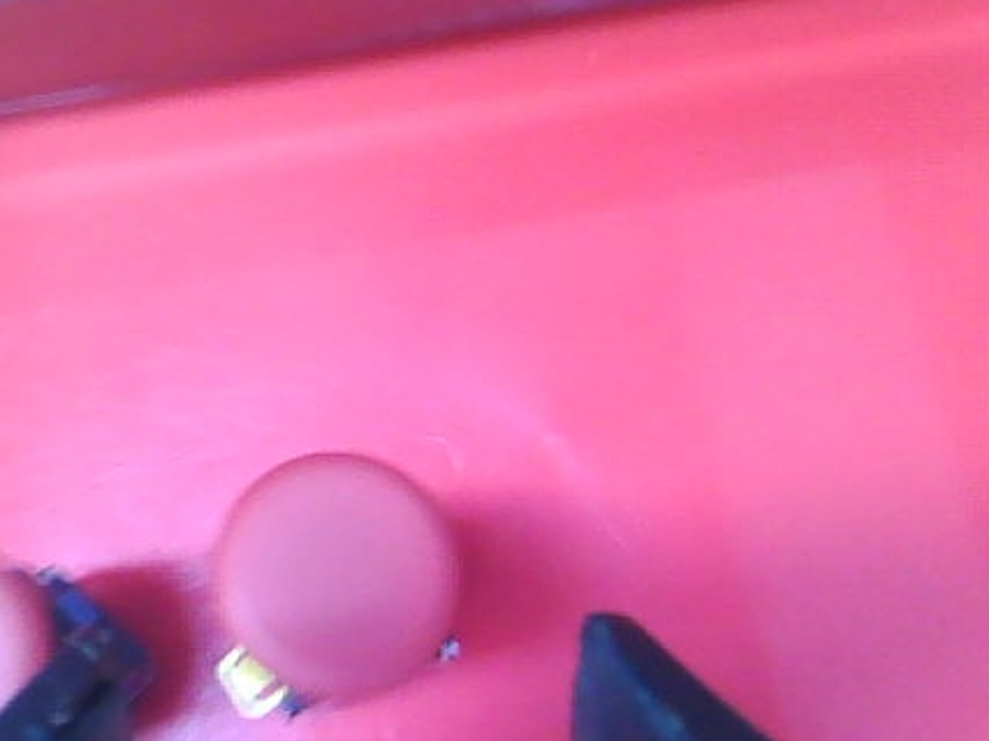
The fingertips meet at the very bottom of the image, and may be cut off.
**Give me the side offset to the red tray at pixel 705,292, measured from the fingertips. [centimeters] Roughly is fine. Use a full sentence.**
Taken left-right from the claw, the red tray at pixel 705,292 is located 8 centimeters to the right.

**Robot, how far forward along the approach axis is the red tray at pixel 705,292 from your fingertips? [centimeters] Roughly is fine. Use a full sentence.**
The red tray at pixel 705,292 lies ahead of the gripper tips, along the gripper axis, by 16 centimeters.

